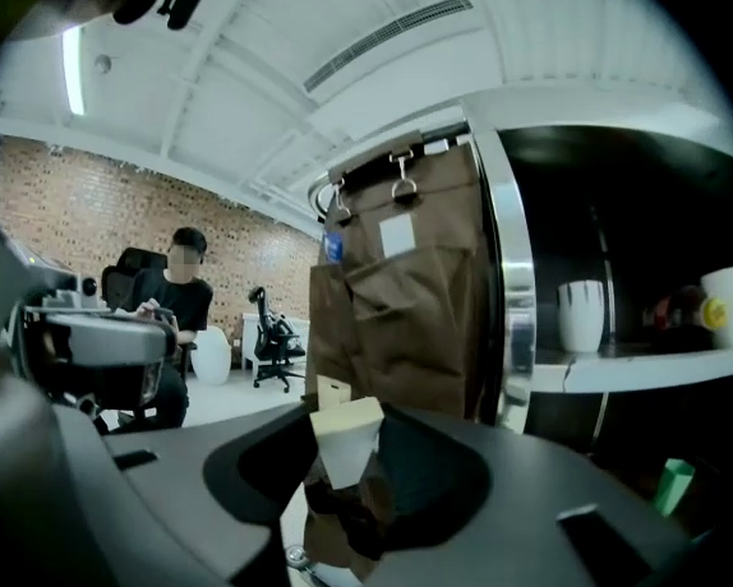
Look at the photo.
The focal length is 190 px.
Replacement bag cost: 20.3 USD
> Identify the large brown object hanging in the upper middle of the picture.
It is a brown fabric bag hung from metal clips on a frame.
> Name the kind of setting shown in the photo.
An indoor office or workspace
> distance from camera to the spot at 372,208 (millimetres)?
about 261 millimetres
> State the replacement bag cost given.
20.3 USD
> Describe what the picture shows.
A wide-angle view past a dark gripper shows a hanging brown fabric bag, a shelf with a white cup on the right, and a seated person in black near a brick wall on the left.
